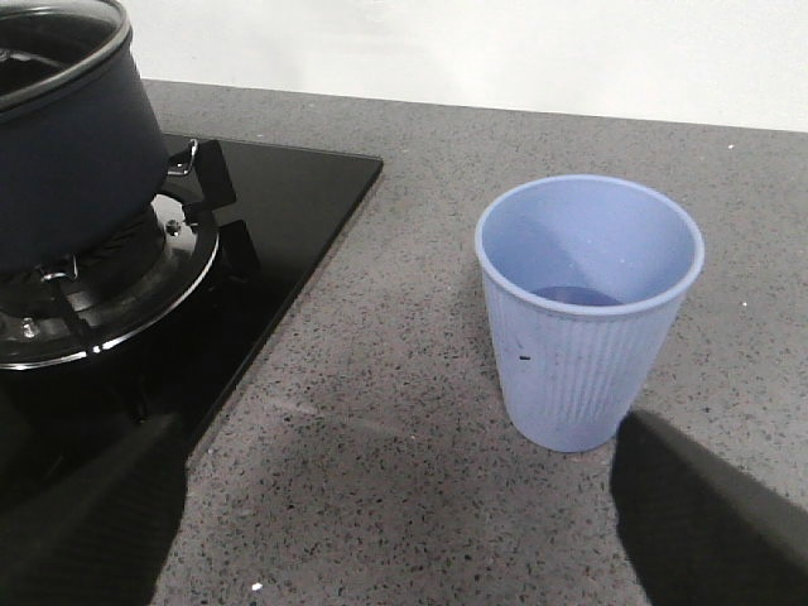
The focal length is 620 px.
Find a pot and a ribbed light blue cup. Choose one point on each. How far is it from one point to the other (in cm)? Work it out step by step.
Pot: pixel (82, 148), depth ≈ 29.9 cm
Ribbed light blue cup: pixel (610, 253), depth ≈ 27.4 cm
Offset across the image ≈ 25.1 cm
Depth offset = 29.9 − 27.4 = 2.5 cm
Distance = √(offset across the image² + depth offset²) = √(25.1² + 2.5²) = 25.2 cm
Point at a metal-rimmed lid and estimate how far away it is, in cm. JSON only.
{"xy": [54, 41], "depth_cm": 33.3}
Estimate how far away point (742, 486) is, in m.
0.082
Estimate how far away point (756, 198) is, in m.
0.409
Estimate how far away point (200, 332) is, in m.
0.359
